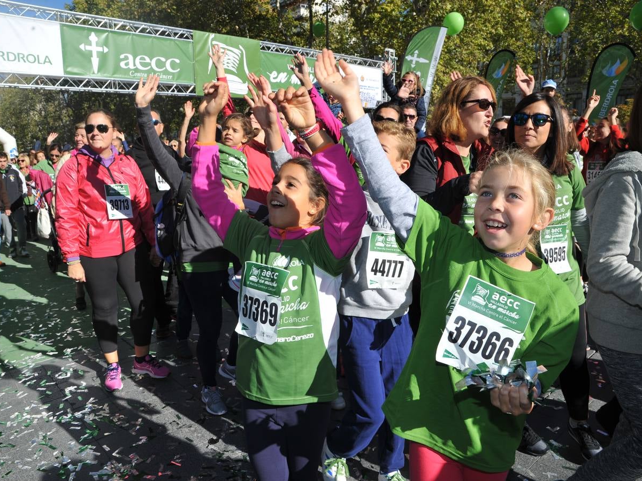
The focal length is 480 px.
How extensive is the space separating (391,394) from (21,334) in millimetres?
4822

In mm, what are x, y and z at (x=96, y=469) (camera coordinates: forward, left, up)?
(2756, 1316, -1340)

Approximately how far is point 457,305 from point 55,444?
278 centimetres

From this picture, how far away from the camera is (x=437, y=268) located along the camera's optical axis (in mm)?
1714

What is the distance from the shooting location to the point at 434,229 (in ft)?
5.53

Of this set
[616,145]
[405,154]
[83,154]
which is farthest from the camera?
[616,145]

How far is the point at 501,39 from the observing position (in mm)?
25881

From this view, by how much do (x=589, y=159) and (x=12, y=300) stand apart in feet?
26.1

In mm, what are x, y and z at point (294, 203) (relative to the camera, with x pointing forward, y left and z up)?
(2070, 116, 160)

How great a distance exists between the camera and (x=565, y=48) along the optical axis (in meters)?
27.7

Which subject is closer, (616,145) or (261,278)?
(261,278)

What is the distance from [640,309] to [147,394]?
3313 millimetres

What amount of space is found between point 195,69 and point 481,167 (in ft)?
30.3

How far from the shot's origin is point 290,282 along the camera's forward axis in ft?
6.67

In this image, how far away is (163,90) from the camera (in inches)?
436

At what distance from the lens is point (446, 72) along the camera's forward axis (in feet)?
71.6

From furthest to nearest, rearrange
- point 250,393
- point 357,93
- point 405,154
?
1. point 405,154
2. point 250,393
3. point 357,93

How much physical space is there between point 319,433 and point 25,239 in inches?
400

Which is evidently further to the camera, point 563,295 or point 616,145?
point 616,145

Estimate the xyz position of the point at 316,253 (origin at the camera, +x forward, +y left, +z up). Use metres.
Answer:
(2.02, 0.02, -0.06)

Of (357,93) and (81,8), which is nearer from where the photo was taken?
(357,93)

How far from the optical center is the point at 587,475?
6.74ft

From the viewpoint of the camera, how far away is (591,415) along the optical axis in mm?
3350
